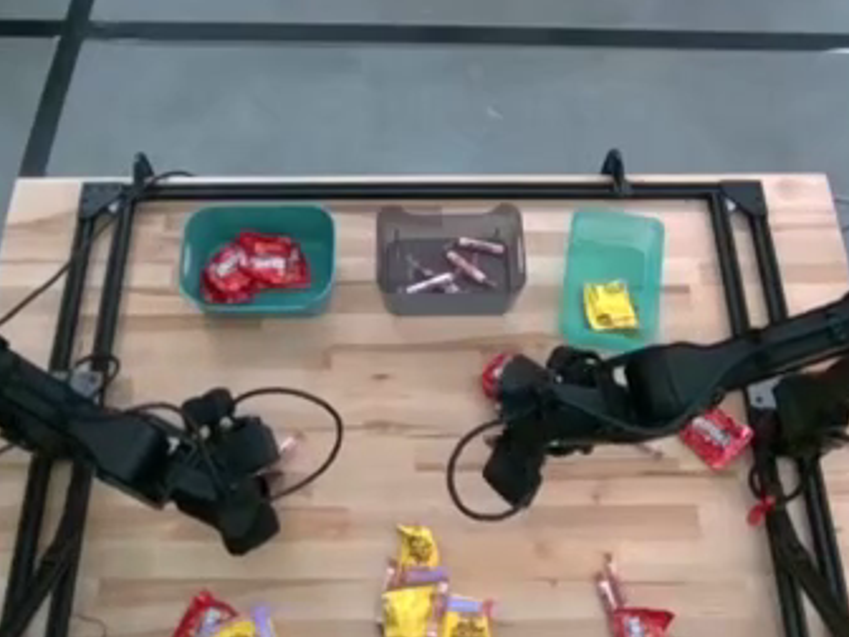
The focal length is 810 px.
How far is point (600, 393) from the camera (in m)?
0.733
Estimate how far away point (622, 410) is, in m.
0.726
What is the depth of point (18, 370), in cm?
71.1
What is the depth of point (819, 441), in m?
0.896
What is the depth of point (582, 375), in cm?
89.7
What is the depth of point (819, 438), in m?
0.897
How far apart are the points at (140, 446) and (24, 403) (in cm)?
12.7
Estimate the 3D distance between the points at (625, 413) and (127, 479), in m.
0.483
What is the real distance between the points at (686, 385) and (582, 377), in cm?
19.8
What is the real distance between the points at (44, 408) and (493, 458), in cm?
43.3
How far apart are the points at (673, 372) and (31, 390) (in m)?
0.572
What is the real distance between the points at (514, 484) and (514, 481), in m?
0.002
